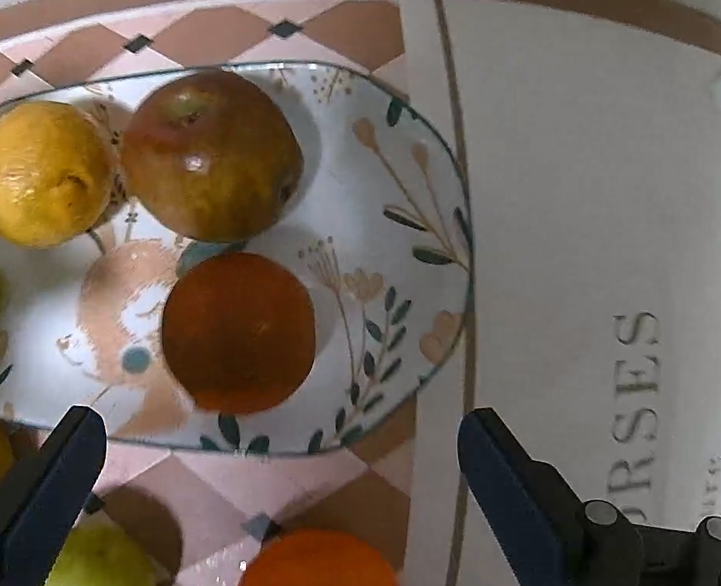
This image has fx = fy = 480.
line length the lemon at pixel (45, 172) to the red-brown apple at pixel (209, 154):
2.6 in
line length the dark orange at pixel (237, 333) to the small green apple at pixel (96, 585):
4.5 in
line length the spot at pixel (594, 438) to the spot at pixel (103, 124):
10.5 in
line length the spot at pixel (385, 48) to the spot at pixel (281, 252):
4.7 in
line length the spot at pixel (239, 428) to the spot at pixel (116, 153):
5.3 in
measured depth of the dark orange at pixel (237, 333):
5.3 in
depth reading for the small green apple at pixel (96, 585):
5.2 in
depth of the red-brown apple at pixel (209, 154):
5.5 in
